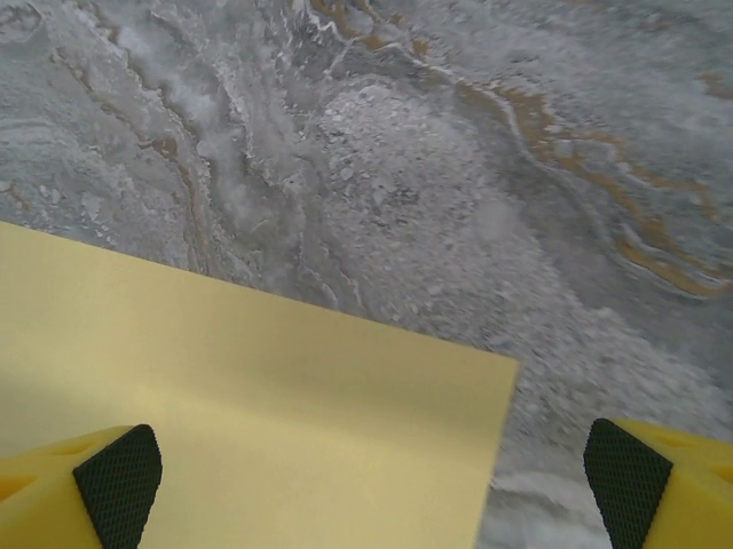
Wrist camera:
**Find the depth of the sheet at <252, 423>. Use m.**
roughly 0.137m

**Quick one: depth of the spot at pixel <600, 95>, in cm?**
roughly 13.0cm

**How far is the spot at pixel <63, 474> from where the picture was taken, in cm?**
roughly 6.9cm

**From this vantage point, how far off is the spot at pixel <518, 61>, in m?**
roughly 0.136m

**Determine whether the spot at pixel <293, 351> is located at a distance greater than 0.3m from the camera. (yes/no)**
no

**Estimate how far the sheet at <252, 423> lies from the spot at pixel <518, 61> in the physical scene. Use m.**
roughly 0.138m

